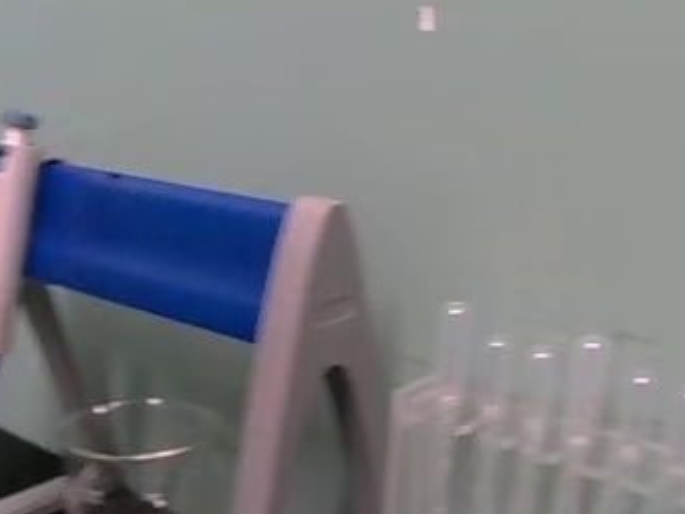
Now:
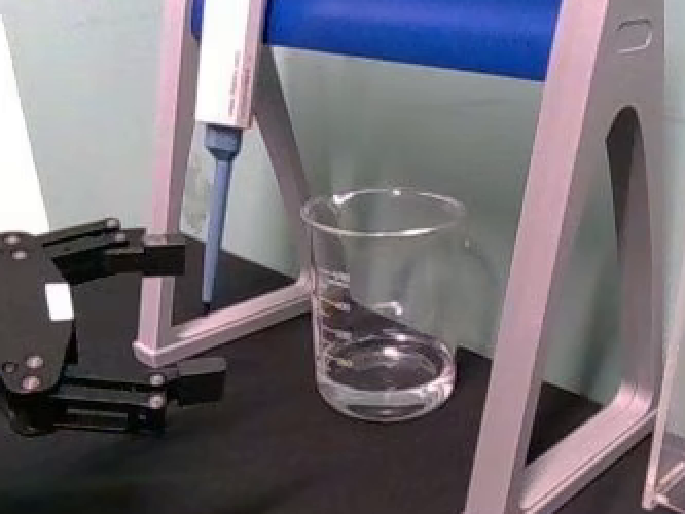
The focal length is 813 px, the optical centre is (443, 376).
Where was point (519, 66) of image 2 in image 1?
[236, 328]
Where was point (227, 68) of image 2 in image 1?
out of view
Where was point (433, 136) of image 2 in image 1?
[198, 347]
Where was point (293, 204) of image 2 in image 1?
[63, 403]
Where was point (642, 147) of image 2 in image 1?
[356, 395]
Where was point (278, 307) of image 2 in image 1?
[43, 502]
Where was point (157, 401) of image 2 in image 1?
out of view
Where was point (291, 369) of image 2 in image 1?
out of view
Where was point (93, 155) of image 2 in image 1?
out of view
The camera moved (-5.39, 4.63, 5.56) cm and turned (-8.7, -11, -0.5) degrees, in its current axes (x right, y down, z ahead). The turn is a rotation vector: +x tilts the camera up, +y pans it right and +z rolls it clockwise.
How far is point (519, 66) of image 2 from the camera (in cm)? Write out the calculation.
Match in image 1: (236, 328)
Lens distortion: small
With the camera's turn undone = (236, 328) rotated by (8.7, 11, 0.5) degrees = (395, 204)
Shift in y = 204 − 66 = 138 px
Pixels from centre = 204 − 376 = -172 px
Depth = (focal length × move down − pixels from centre × move ahead) / shift = (813 × 4.63 − (-172) × 5.56) / 138 = (3764.19 − (-956.32)) / 138 = 4720.51 / 138 = 34.2 cm
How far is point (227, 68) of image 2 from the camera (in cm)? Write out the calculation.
Match in image 1: out of view, so can't triangulate
Estimated depth ≈ 42.2 cm
